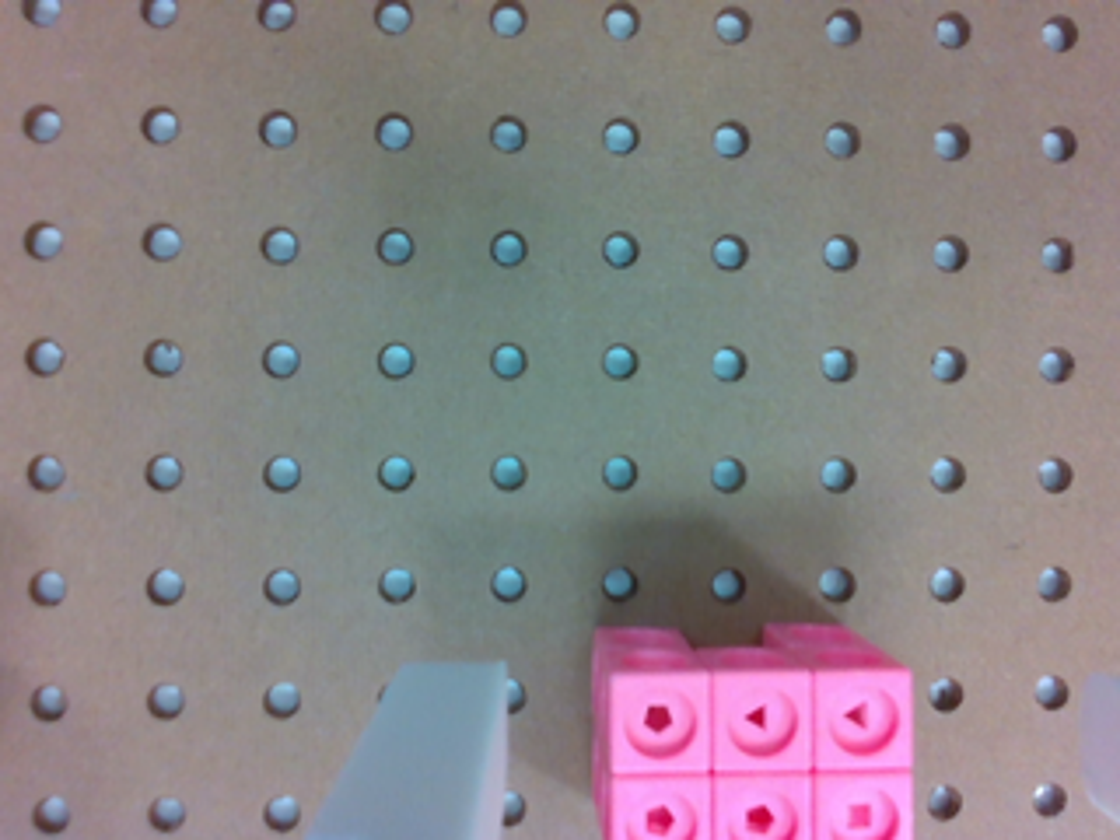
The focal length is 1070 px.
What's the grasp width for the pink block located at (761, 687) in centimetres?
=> 1.8cm
